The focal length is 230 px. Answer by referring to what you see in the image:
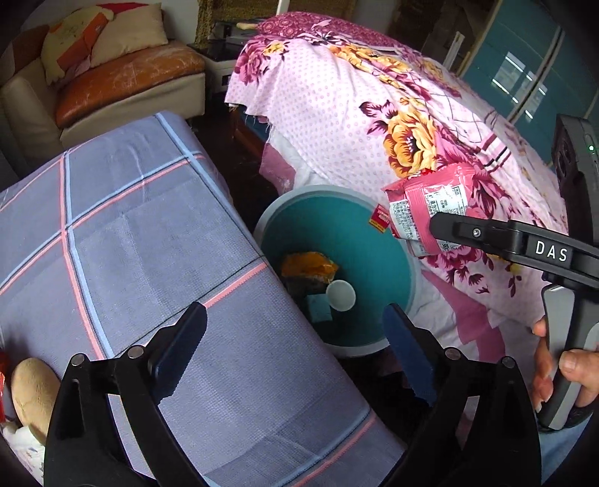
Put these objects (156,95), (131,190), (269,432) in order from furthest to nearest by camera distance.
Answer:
(156,95)
(131,190)
(269,432)

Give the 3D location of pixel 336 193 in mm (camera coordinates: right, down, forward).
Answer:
(65, -75, 335)

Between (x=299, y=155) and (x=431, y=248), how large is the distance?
349 mm

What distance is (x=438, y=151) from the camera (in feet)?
0.822

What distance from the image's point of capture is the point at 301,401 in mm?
144

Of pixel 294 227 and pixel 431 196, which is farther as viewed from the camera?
pixel 294 227

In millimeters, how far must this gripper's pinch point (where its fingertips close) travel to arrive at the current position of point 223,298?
68

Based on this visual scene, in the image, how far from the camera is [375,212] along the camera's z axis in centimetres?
33.9

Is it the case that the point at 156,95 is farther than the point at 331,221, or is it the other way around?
the point at 156,95

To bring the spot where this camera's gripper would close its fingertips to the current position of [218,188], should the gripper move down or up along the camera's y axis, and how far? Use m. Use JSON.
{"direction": "up", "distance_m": 0.091}

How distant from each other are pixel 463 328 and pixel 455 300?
49 millimetres

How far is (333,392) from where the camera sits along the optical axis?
0.151 meters

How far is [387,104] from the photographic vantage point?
279 mm

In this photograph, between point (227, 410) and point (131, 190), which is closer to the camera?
point (227, 410)

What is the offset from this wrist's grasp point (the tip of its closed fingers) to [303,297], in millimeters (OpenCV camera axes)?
(19, 57, 262)

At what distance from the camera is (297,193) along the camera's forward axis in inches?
12.26

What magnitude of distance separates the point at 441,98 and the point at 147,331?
1.791 ft

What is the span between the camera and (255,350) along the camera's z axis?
0.514 ft

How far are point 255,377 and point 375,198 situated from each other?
314 millimetres

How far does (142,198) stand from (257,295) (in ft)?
0.503

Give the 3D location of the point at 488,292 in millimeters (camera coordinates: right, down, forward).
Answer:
(275, 68, 232)

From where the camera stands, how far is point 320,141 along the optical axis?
14.65 inches

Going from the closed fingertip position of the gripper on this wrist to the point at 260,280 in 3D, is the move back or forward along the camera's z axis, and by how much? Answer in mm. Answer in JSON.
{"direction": "forward", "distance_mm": 54}

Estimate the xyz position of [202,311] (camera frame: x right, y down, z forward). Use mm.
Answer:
(-46, 34, 107)

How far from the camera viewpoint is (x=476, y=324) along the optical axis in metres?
0.258

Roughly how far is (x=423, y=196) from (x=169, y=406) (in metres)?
0.237

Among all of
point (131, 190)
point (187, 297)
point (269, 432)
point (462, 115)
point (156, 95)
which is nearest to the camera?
point (269, 432)
